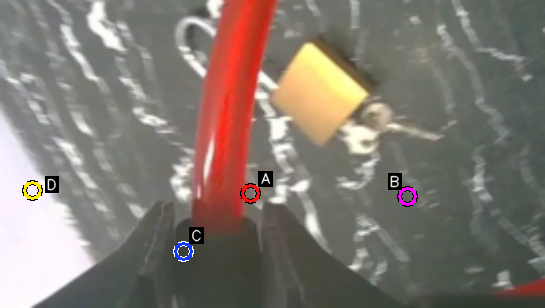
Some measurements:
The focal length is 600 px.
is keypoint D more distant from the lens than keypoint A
Yes
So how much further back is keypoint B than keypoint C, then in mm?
~231 mm
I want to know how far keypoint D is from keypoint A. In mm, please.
~366 mm
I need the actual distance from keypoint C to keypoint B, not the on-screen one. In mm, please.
~252 mm
